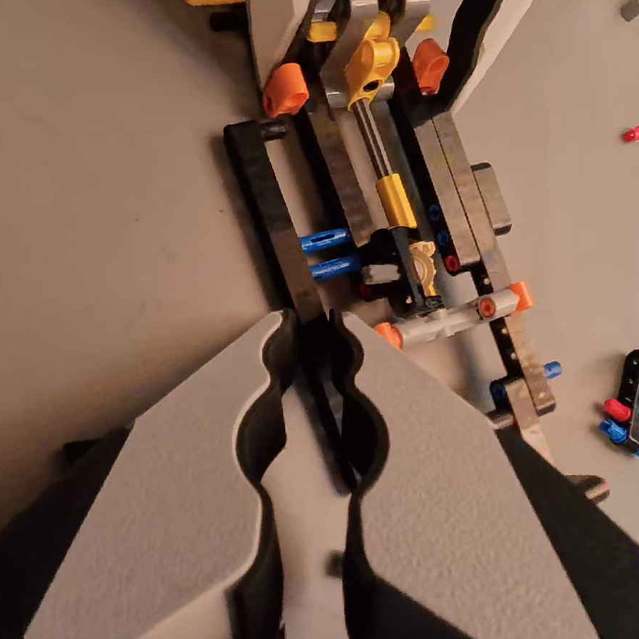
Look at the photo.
Depth reading at the thin black beam at column 299, row 280?
Roughly 0.155 meters from the viewpoint.
In terms of distance to the camera, which is greater: point column 148, row 533 or point column 151, row 120?
Farther: point column 151, row 120
How far away does point column 425, row 405 sit from the point where this was shot?
Close to 0.100 meters.
Please verify whether the lens is less than 0.3 meters from point column 187, row 281. Reply YES or NO.
YES
Distance, the thin black beam at column 299, row 280 to point column 148, row 533?
I get 0.091 meters.
Straight-line distance, point column 425, row 405 to point column 151, row 120?
Close to 0.104 meters.
